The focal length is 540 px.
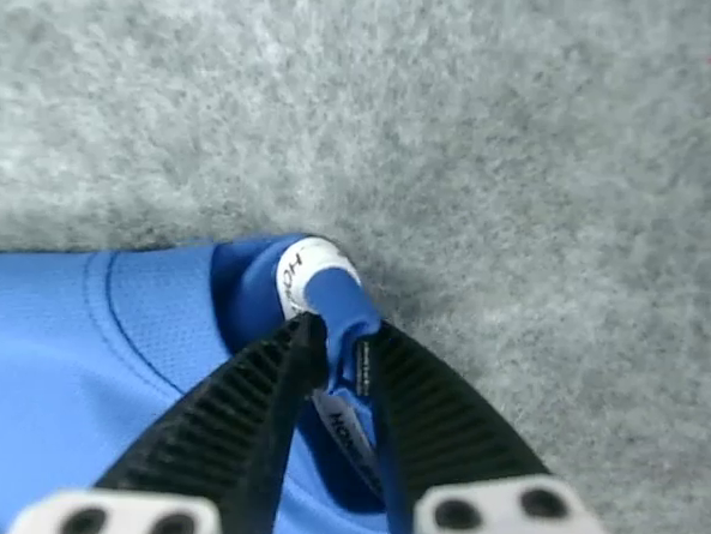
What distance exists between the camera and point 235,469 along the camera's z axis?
87 mm

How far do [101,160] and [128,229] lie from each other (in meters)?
0.016

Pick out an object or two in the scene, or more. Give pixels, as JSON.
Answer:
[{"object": "white label", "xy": [303, 274]}]

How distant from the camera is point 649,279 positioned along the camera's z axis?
0.383 feet

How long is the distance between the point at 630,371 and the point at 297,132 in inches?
3.74

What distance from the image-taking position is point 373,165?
105 mm

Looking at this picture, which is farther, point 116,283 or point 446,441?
point 116,283

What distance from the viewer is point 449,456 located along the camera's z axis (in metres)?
0.089

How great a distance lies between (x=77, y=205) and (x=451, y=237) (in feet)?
0.255

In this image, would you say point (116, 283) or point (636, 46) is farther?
point (116, 283)

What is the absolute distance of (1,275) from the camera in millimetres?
121

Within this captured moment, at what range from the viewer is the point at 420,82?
0.096 m

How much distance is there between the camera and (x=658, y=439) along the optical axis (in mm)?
140

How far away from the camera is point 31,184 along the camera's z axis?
111 mm

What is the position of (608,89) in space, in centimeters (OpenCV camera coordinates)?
(4.5, -3.1, 9.5)

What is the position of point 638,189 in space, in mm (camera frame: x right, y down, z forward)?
(55, -15, 106)

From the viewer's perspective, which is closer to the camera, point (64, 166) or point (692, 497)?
point (64, 166)

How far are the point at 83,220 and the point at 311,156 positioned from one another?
0.166 feet
